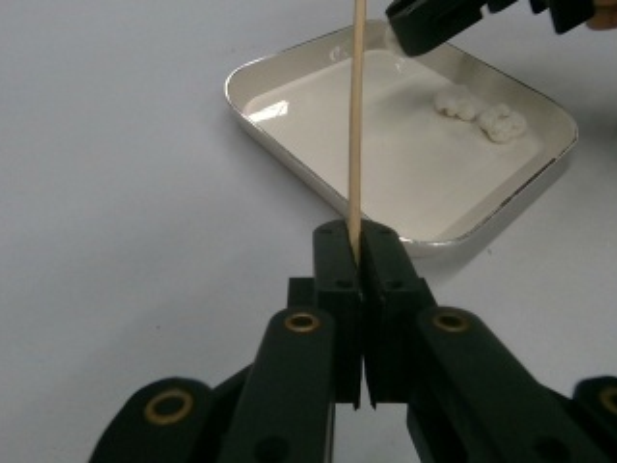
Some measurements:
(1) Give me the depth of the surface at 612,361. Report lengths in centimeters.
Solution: approximately 15.7 cm
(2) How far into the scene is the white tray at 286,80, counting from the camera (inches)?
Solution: approximately 9.7 in
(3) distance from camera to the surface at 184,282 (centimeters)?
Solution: approximately 16.2 cm
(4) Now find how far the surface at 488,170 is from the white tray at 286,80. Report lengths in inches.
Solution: approximately 4.9 in
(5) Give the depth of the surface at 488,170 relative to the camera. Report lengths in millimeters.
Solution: approximately 216 mm
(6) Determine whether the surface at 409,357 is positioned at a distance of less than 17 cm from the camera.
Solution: yes
